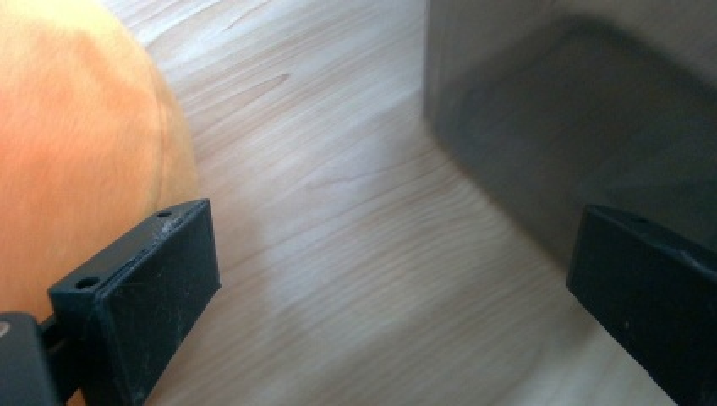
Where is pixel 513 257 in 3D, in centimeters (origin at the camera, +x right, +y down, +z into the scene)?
(5.7, 2.0, 13.2)

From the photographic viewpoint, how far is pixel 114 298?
0.055 metres

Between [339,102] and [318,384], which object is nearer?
[318,384]

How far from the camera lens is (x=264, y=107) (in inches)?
6.47

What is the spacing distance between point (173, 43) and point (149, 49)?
0.47 inches

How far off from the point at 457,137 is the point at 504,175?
25 millimetres

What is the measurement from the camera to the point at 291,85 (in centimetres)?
17.0

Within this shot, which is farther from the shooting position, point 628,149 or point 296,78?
point 296,78

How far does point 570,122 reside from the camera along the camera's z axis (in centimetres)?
15.3

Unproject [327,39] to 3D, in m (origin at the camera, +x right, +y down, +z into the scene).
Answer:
(-0.015, -0.081, 0.183)

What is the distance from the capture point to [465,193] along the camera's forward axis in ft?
0.473

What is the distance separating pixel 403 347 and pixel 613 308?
0.208ft

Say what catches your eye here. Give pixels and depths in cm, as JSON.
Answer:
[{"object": "box", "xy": [574, 109], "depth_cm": 15.8}, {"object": "orange toy", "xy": [76, 144], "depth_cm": 7.6}]

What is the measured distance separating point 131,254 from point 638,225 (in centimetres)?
9.8

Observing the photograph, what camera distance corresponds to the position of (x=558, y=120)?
15.4 centimetres

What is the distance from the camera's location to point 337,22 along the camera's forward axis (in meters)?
0.188

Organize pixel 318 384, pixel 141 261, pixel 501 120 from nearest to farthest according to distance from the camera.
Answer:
pixel 141 261 < pixel 318 384 < pixel 501 120

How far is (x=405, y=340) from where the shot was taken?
4.77 inches
